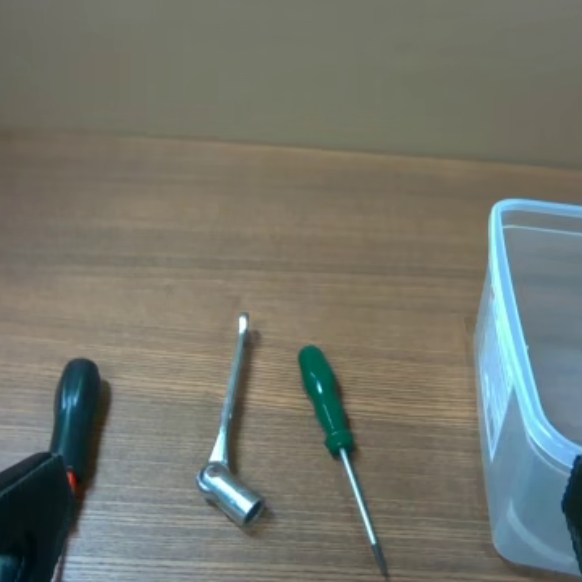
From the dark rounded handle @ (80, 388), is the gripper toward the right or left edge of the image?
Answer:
right
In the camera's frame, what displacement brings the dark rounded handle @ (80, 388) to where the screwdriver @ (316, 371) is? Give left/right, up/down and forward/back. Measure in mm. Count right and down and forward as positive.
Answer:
(+127, -5, +30)
